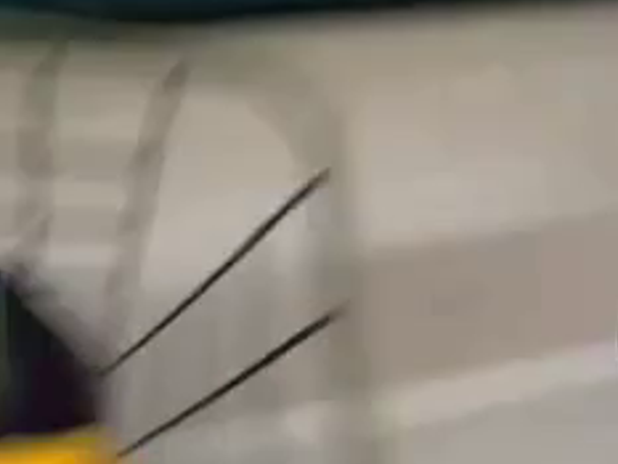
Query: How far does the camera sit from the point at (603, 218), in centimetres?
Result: That's 33.8 cm.
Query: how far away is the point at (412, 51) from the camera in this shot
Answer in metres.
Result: 0.344 m.
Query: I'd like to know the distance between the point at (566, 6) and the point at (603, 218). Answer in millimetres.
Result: Approximately 102 mm.
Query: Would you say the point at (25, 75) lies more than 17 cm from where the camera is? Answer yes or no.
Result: Yes.
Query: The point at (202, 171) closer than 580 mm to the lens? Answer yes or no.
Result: Yes.
